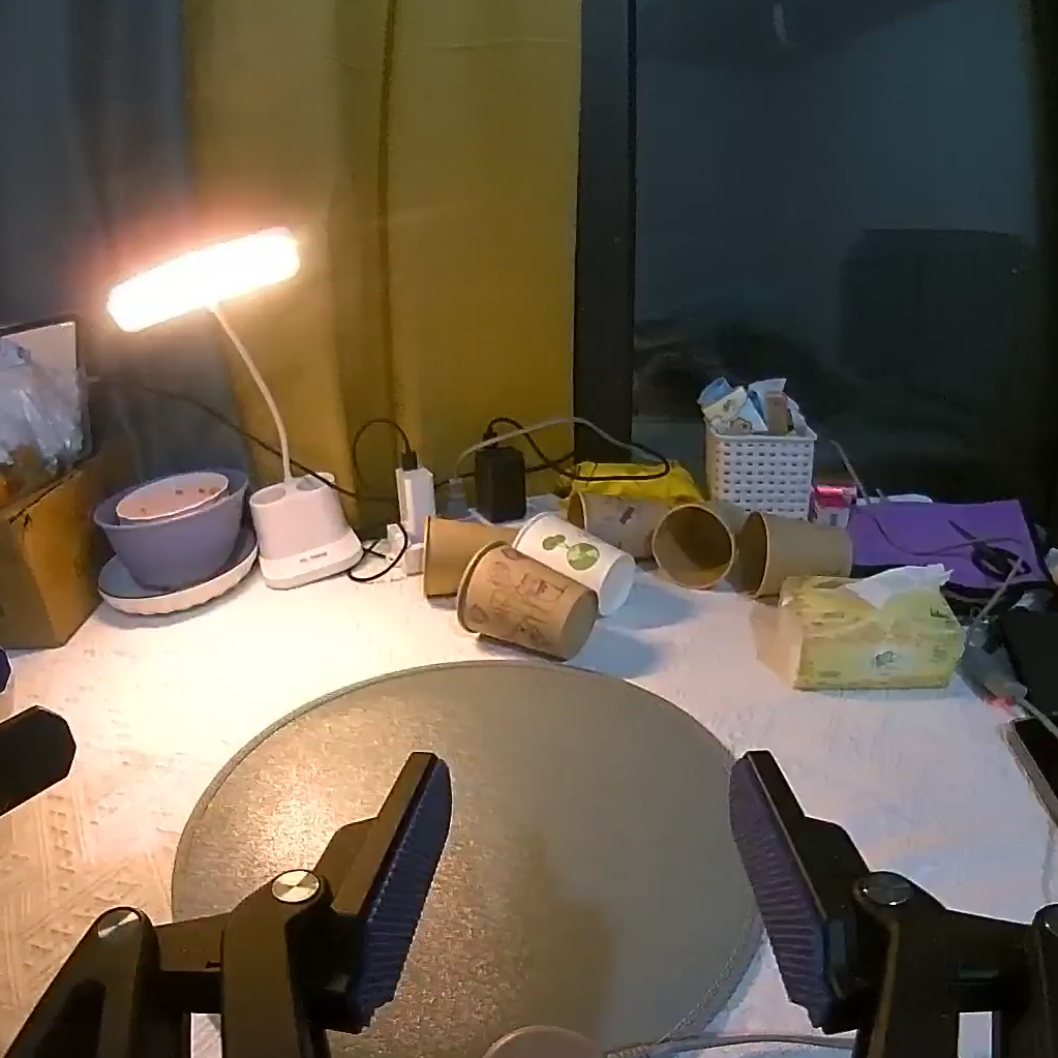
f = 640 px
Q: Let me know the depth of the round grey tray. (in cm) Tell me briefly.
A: The round grey tray is at a depth of 26.7 cm.
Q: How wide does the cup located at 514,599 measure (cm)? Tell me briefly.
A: The estimated width of the cup located at 514,599 is 6.0 cm.
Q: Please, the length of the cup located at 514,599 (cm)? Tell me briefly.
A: The estimated length of the cup located at 514,599 is 9.8 cm.
